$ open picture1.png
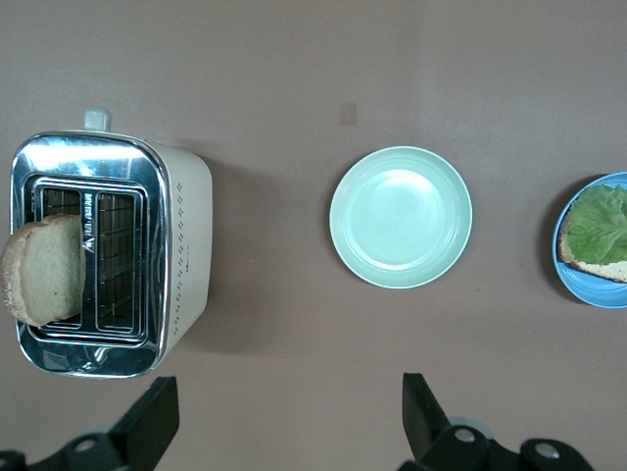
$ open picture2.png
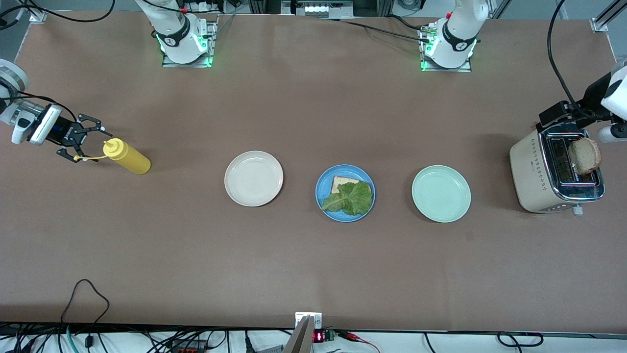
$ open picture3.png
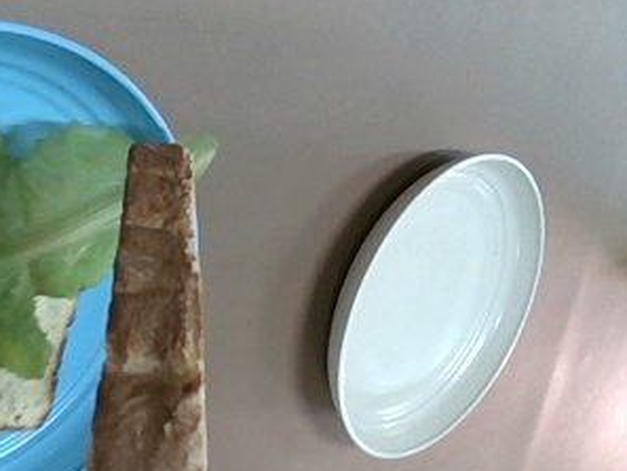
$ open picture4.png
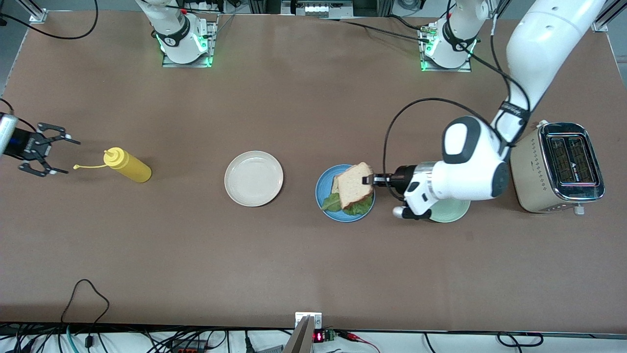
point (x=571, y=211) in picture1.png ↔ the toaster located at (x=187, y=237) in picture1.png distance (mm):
512
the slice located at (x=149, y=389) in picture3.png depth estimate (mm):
127
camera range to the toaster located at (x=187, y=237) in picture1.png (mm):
420
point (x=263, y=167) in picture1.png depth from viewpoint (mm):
537
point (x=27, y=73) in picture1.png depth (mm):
511
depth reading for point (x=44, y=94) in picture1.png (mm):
516
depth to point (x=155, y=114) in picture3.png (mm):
304
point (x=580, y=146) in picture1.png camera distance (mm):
540
